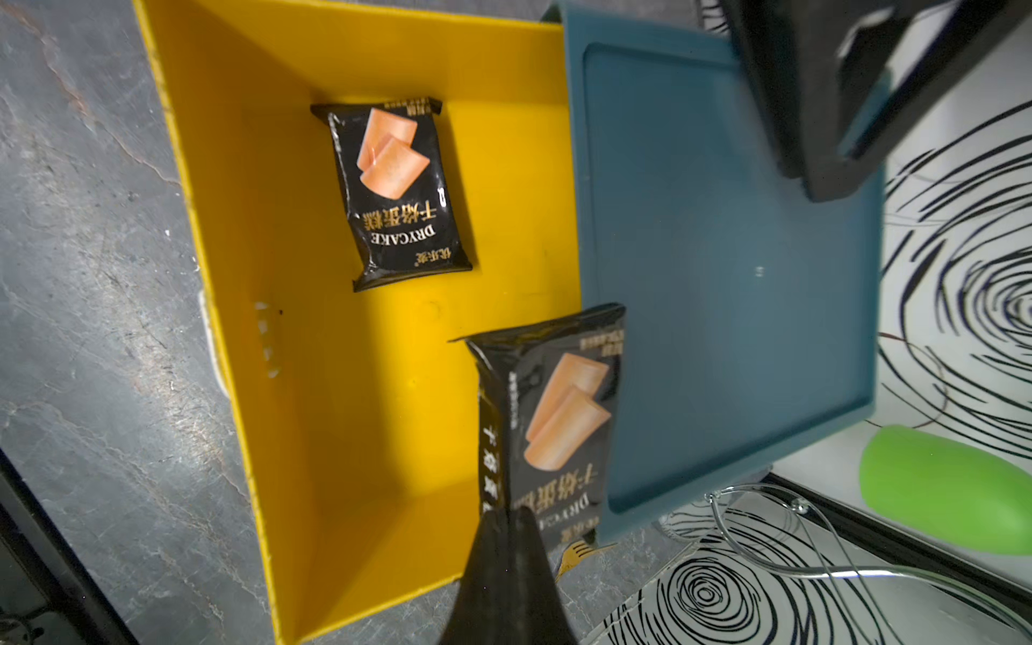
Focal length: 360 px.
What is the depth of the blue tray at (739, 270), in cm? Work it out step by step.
True size ≈ 18.3 cm
Opposite edges: (708, 35), (752, 471)
Size in pixels = √((752 − 708)² + (471 − 35)²) = 438 px
Distance = focal length × true size / size in pixels = 360 × 18.3 / 438 = 15.0 cm
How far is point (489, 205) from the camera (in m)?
0.184
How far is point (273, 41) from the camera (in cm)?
11.5
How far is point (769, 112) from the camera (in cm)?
14.1
